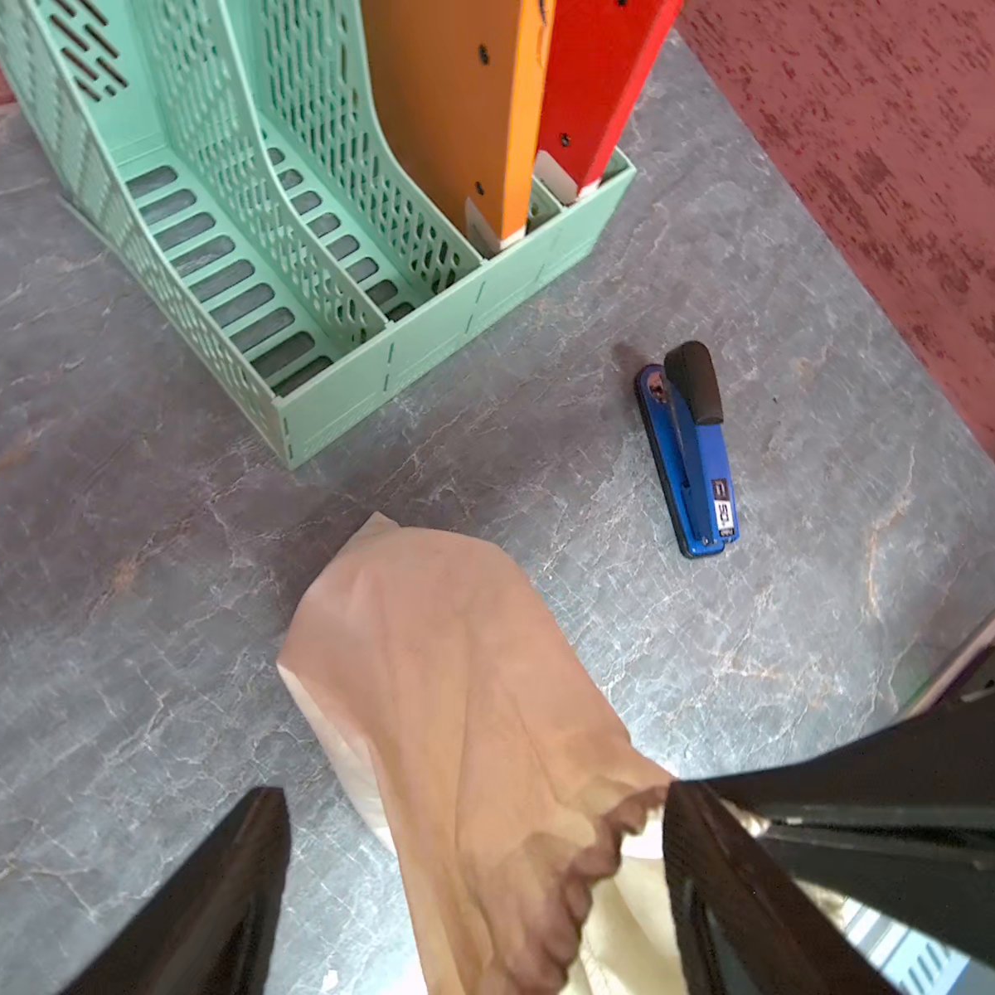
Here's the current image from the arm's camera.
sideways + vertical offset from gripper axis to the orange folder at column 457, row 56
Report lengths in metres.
0.009 m left and 0.146 m up
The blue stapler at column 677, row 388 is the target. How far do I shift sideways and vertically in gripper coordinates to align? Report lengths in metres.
0.156 m right and 0.039 m down
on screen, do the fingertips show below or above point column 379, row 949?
above
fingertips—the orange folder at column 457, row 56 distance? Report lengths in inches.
12.6 in
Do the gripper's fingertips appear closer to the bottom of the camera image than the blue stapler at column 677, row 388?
yes
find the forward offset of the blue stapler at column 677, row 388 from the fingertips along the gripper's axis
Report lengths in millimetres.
359 mm
